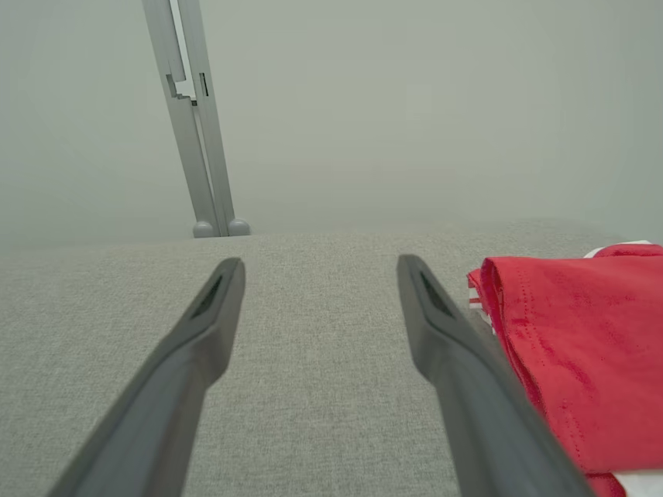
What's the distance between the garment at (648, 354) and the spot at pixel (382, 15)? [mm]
Close to 547 mm.

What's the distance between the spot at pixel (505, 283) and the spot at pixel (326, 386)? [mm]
Close to 127 mm.

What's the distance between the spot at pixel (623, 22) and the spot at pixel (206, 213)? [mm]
Close to 771 mm.

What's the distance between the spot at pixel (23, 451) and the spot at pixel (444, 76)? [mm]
Close to 681 mm.

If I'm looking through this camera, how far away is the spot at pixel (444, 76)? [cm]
It's about 62.3 cm away.

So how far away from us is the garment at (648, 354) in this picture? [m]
Maybe 0.219 m.

